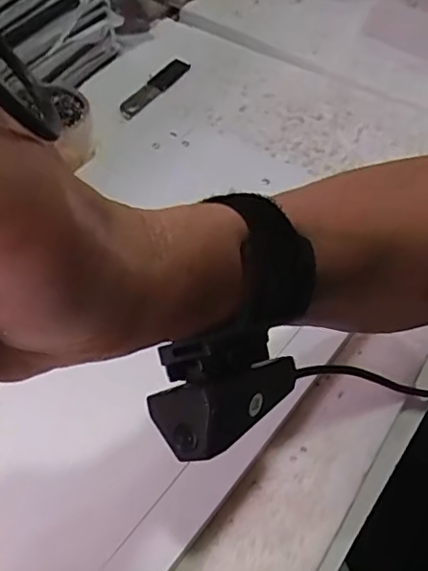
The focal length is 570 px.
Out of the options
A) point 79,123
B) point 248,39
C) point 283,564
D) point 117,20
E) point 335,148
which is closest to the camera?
point 283,564

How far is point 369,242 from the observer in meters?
0.244

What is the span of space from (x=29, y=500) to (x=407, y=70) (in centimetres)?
57.5

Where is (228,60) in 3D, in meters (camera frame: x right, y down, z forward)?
(0.012, -0.218, 0.655)

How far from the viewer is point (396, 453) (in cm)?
36.2

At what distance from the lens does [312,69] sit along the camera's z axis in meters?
0.651

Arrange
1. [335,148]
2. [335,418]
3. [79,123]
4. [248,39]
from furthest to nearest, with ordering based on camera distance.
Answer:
[248,39]
[335,148]
[79,123]
[335,418]

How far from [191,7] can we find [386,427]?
1.819 feet

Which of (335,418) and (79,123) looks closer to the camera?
(335,418)

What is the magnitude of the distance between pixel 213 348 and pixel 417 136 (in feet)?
1.458

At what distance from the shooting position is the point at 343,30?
0.705m

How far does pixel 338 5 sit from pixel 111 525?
0.659 m

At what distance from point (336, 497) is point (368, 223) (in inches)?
6.33

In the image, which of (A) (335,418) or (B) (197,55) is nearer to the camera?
(A) (335,418)

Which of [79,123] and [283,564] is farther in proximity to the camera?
[79,123]

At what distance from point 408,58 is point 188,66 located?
22.6 cm

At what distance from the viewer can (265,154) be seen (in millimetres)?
540

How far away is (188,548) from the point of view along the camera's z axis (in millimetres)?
283

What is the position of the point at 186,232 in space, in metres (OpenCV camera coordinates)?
(-0.009, -0.014, 0.188)

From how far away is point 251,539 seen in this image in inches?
11.51

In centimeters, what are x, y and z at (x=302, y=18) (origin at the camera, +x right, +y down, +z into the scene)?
(9.4, -27.9, 72.0)

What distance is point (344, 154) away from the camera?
1.819 ft

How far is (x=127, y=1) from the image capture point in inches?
27.51
